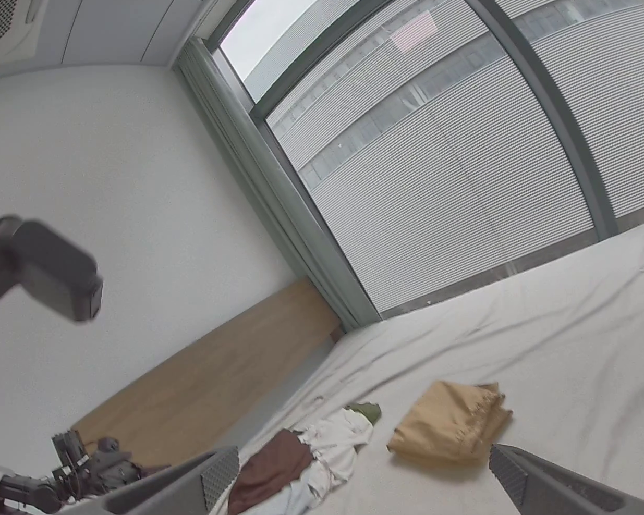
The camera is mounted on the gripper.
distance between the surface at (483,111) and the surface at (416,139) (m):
0.36
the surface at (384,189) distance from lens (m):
1.51
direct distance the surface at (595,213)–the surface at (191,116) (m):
2.48
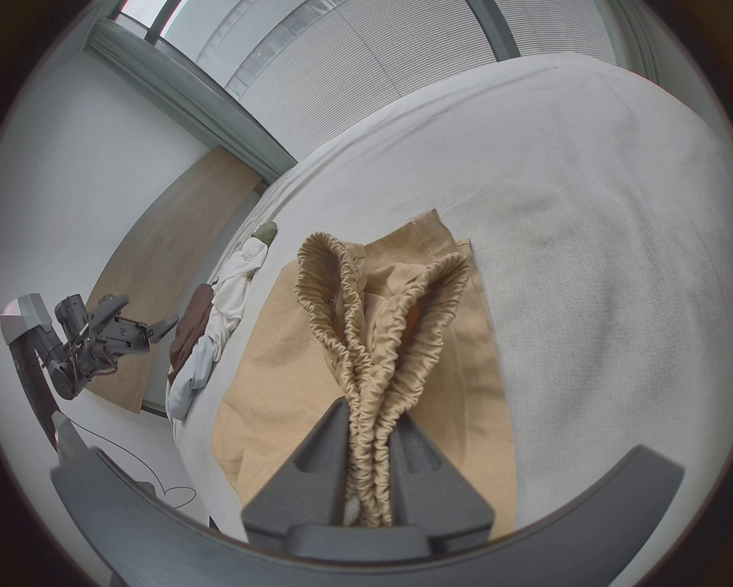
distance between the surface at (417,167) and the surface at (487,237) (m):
0.17
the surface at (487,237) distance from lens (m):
0.13
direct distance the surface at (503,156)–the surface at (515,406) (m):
0.23
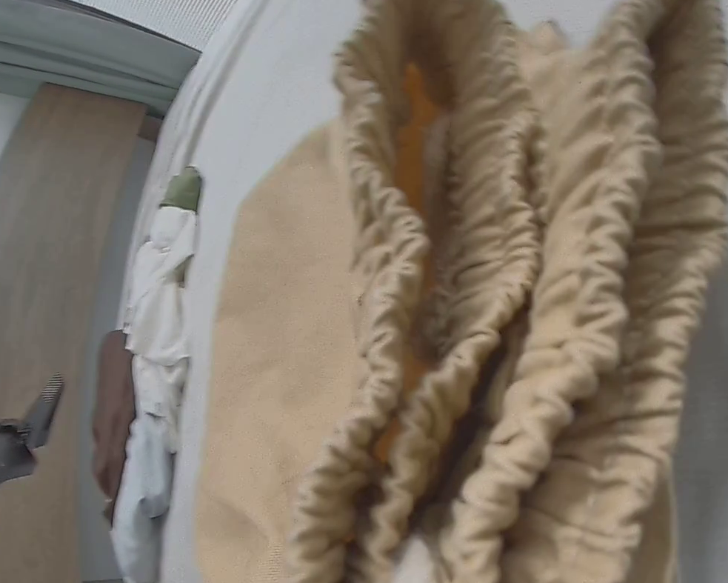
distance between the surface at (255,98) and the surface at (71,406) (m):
0.85
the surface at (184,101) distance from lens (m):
0.97
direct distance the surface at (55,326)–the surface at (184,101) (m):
0.66
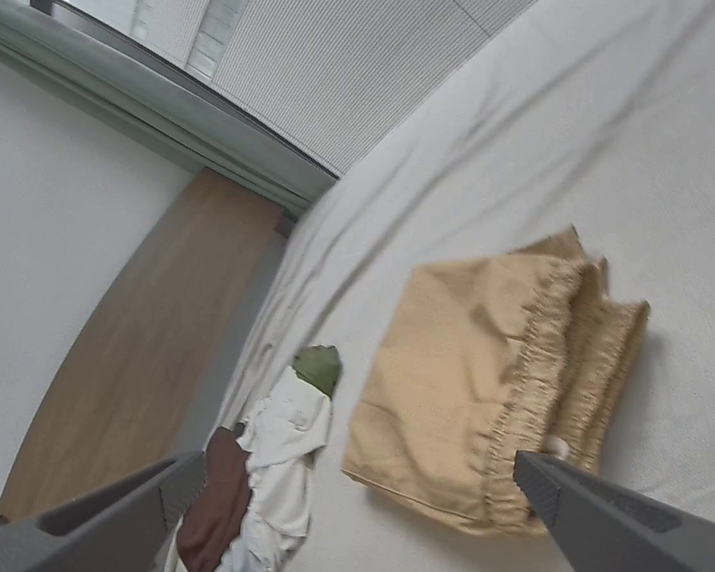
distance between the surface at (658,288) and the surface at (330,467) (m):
0.38
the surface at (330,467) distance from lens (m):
0.38
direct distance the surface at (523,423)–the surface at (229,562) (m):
0.48
